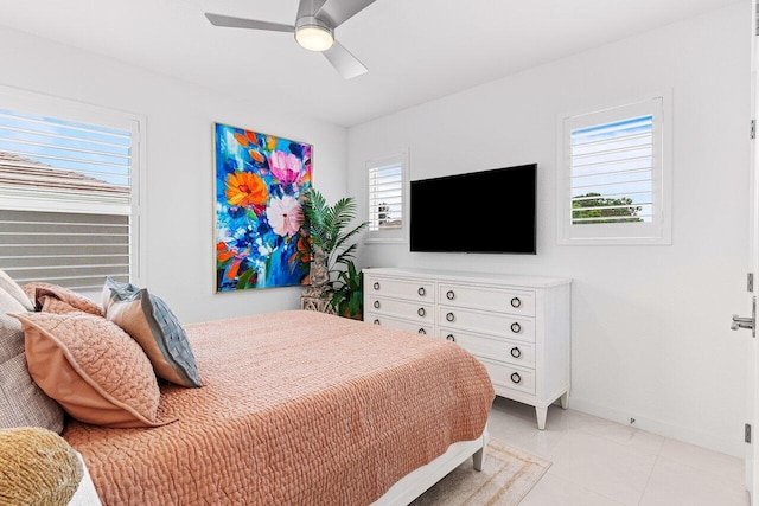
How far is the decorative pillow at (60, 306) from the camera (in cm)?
126.6
